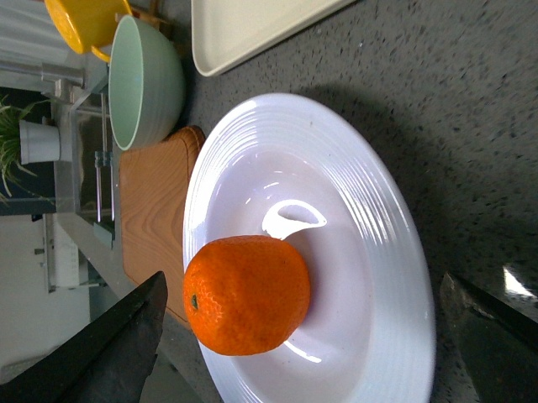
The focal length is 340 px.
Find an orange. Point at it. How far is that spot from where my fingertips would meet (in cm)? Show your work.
Where the fingertips would meet: at (295, 280), depth ≈ 10.0 cm
Orange: at (245, 281), depth ≈ 17.1 cm
Forward = object depth − fingertip depth = 17.1 − 10.0 = 7.1 cm
Right of the fingertips ≈ -2.0 cm
Down from the fingertips ≈ 1.6 cm
Total distance = √(forward² + right² + down²) = √(7.1² + (-2.0)² + 1.6²) = 7.5 cm
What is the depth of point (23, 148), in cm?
121.6
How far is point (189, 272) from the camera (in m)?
0.191
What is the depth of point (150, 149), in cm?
41.9
